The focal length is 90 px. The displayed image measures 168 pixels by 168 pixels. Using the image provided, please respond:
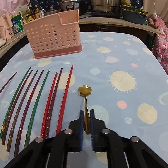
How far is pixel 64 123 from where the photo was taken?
0.156 m

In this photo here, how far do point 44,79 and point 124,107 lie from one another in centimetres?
20.3

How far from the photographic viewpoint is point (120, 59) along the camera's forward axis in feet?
0.870

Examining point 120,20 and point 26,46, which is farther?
point 120,20

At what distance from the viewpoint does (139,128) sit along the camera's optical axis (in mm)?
132

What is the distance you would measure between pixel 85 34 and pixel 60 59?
0.234m

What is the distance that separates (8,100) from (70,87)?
19.0cm

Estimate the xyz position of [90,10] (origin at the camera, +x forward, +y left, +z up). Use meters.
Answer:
(0.928, -0.067, 0.945)

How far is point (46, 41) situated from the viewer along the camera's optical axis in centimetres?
27.6

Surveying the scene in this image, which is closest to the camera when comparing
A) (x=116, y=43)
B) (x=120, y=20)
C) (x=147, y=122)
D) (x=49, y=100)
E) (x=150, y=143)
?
(x=150, y=143)

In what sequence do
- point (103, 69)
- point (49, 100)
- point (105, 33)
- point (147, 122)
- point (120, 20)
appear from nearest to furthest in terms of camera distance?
1. point (147, 122)
2. point (49, 100)
3. point (103, 69)
4. point (105, 33)
5. point (120, 20)

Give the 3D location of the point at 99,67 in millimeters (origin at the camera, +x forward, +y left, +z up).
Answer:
(244, -41, 43)

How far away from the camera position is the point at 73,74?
9.30 inches

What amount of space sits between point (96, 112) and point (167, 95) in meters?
0.186

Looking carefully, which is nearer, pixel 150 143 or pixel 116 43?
pixel 150 143

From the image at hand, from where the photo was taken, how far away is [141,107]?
15.8 cm

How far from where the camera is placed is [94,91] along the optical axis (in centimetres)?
19.7

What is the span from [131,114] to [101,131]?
109 millimetres

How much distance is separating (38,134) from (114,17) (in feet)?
3.093

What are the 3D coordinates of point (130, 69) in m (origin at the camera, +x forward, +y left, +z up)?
(0.232, -0.126, 0.042)

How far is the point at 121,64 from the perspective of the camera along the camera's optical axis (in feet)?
0.809

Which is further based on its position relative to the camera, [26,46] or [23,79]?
[26,46]

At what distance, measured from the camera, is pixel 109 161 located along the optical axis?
0.045 m
